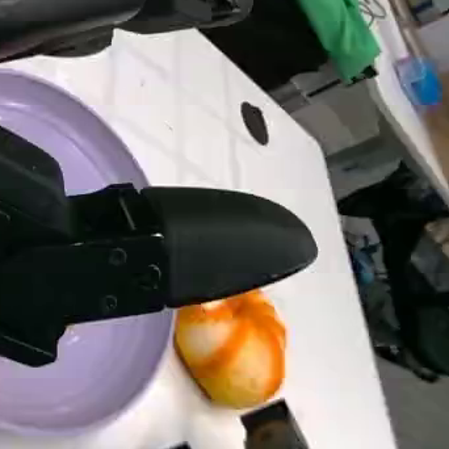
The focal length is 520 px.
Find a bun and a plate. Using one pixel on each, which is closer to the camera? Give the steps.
Bun: at (230, 344), depth ≈ 34.0 cm
Plate: at (45, 382), depth ≈ 26.4 cm
Comparison: 26.4 < 34.0
Answer: plate
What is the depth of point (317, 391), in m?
0.48
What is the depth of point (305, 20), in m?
0.88
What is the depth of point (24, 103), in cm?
32.0
